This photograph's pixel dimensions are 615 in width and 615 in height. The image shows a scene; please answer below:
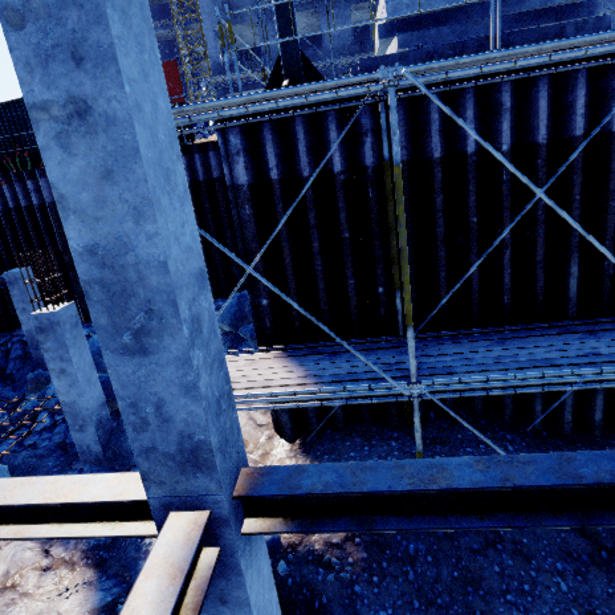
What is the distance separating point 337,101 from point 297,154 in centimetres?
97

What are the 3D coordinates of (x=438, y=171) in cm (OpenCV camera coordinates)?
(198, -209, 637)

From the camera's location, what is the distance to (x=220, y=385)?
10.9 ft

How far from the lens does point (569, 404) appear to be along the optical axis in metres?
7.55

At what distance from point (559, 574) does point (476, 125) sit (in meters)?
6.29

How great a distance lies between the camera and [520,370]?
233 inches

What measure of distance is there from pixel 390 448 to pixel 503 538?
202cm

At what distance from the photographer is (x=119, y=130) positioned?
7.62 feet

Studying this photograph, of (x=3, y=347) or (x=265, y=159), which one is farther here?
(x=3, y=347)

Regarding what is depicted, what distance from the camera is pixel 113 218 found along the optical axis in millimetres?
2509

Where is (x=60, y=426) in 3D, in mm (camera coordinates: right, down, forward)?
(-6876, 3256, 11926)

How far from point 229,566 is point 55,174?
3.10 meters

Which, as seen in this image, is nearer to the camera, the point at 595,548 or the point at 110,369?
the point at 110,369

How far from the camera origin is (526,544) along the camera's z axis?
6117mm

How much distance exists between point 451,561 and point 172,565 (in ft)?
15.0

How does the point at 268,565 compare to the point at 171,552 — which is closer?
the point at 171,552

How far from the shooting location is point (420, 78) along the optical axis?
4.52 m

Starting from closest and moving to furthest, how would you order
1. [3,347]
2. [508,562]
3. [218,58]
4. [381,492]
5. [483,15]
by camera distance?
[381,492], [508,562], [483,15], [3,347], [218,58]

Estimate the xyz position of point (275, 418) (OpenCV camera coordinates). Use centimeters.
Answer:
(-65, 216, 851)

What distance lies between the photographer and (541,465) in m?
3.21

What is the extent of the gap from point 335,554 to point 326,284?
158 inches

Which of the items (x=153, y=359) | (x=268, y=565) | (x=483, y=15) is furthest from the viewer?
(x=483, y=15)

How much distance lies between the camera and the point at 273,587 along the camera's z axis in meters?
4.27
